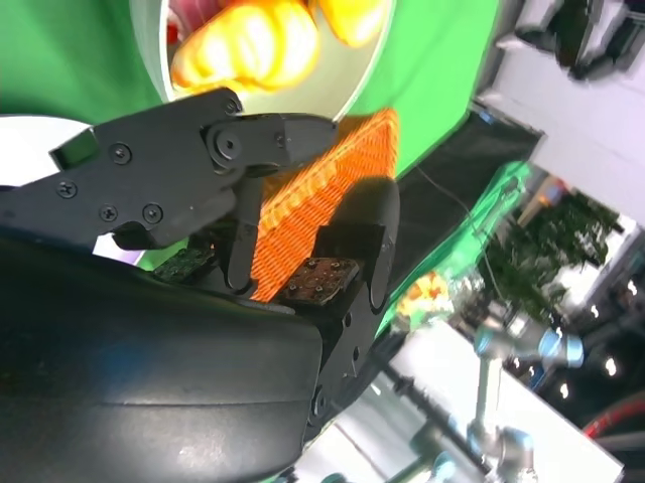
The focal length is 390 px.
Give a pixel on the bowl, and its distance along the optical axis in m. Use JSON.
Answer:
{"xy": [363, 75], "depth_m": 0.330}

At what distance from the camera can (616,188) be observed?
2406 mm

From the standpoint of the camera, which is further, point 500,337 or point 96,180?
point 500,337

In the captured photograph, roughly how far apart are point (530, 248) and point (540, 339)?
353.8cm

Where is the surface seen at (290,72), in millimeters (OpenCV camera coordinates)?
(-25, -113, 264)

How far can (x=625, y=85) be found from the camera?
2.024 m

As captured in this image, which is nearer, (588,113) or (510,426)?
(510,426)

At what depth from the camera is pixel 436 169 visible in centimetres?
113.3

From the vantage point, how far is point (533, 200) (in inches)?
123.77

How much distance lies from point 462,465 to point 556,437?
0.517 metres

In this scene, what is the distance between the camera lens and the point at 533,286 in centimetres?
424.5

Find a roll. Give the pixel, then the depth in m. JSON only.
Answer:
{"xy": [247, 45], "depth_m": 0.233}

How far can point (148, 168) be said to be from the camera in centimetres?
9.2

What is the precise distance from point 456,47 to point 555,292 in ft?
14.142

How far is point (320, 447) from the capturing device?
1834mm

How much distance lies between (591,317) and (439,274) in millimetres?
5276

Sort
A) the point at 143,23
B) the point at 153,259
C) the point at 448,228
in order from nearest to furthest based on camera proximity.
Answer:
the point at 143,23 → the point at 153,259 → the point at 448,228

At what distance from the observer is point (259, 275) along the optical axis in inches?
19.89

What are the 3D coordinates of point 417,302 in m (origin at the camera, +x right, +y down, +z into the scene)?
(0.241, 0.166, 1.049)
